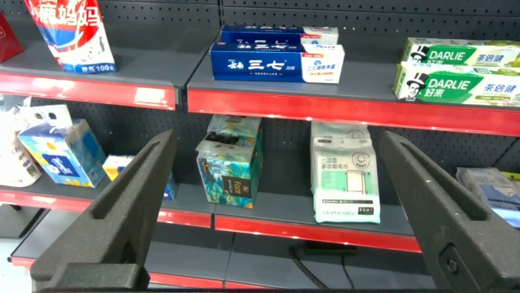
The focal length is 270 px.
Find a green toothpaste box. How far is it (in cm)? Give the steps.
Position in the image: (428, 82)
Opposite edges: (456, 103), (458, 66)
Apparent size = sqrt((458 - 456)**2 + (103 - 66)**2) = 37 px
Actual size ~ 5.9 cm
Distance = focal length * actual size / apparent size = 270 * 5.9 / 37 = 43.1 cm
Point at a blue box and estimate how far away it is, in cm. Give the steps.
Position in the image: (66, 150)
Opposite edges: (49, 124), (84, 185)
Apparent size = sqrt((84 - 49)**2 + (185 - 124)**2) = 70 px
Actual size ~ 19.2 cm
Distance = focal length * actual size / apparent size = 270 * 19.2 / 70 = 74.1 cm
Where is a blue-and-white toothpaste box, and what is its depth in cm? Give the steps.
Position in the image: (237, 33)
Opposite edges: (221, 33), (337, 36)
Apparent size = sqrt((337 - 221)**2 + (36 - 33)**2) = 116 px
Actual size ~ 22.5 cm
Distance = focal length * actual size / apparent size = 270 * 22.5 / 116 = 52.4 cm
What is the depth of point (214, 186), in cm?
70.2
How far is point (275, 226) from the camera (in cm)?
71.3
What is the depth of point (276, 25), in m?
0.653
